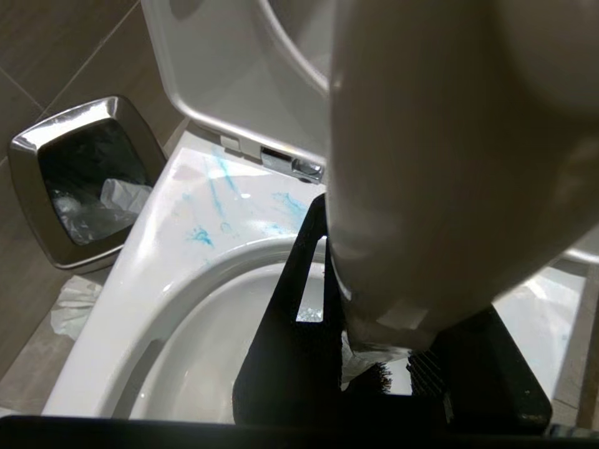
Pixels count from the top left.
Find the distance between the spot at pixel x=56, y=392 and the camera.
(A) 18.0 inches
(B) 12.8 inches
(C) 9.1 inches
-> (B)
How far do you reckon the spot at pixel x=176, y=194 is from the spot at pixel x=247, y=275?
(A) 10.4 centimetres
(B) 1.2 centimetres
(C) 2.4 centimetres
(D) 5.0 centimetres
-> (A)
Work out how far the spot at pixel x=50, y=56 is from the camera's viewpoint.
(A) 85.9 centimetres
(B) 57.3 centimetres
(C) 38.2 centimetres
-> (B)
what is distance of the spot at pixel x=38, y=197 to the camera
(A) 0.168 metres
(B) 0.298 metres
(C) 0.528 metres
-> (C)
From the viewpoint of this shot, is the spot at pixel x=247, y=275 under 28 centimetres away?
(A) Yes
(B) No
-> (B)
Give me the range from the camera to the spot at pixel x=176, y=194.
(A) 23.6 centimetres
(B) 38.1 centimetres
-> (B)
